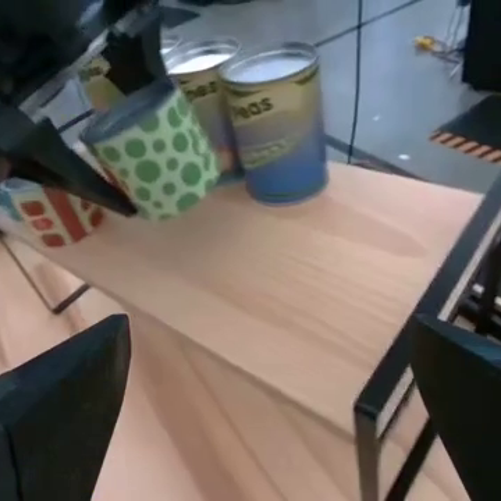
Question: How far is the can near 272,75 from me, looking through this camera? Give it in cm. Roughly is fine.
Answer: 29 centimeters

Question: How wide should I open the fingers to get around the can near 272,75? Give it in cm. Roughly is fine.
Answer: 6 centimeters

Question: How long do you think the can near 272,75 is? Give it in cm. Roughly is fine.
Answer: 11 centimeters

